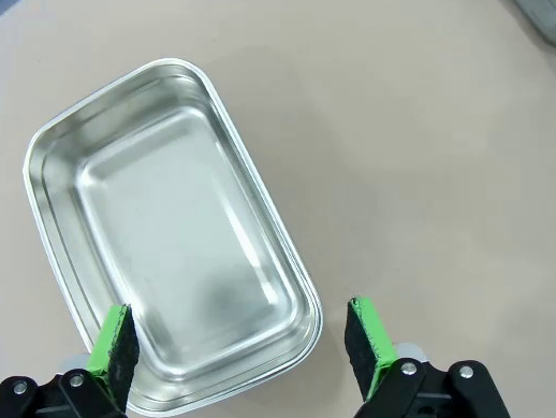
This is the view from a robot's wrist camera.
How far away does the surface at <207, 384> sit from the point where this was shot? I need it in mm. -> Approximately 212 mm.
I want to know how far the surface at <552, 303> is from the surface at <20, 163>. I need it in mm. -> Approximately 422 mm.
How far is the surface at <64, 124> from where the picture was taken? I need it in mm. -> Approximately 214 mm.
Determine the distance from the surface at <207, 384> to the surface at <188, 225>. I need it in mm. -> Approximately 101 mm.
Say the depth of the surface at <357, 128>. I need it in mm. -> Approximately 252 mm.
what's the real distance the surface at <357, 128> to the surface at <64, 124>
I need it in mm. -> Approximately 190 mm.
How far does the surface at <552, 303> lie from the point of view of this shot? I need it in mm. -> Approximately 238 mm.
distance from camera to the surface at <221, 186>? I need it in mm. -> Approximately 250 mm.
